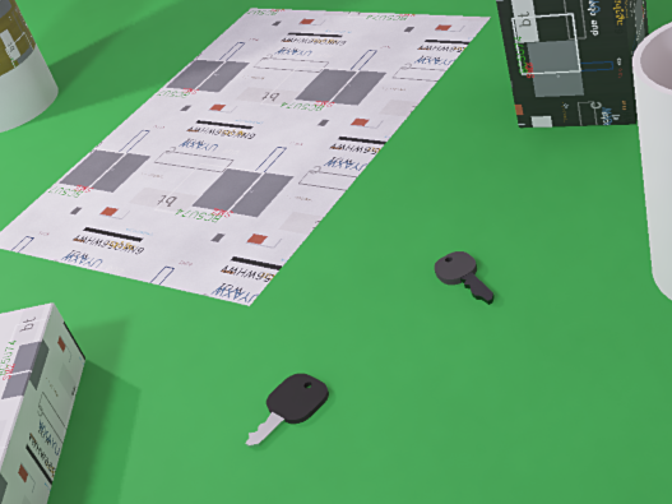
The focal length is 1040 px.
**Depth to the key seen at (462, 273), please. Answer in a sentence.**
Measured from the camera, the key seen at (462, 273) is 20.0in away.

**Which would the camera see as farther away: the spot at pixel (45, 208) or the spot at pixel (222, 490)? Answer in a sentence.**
In terms of distance to the camera, between the spot at pixel (45, 208) and the spot at pixel (222, 490) the larger belongs to the spot at pixel (45, 208).

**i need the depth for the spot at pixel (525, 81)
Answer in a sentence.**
Looking through the camera, the spot at pixel (525, 81) is about 22.7in away.

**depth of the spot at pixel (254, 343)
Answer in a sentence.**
The camera depth at the spot at pixel (254, 343) is 20.2in.

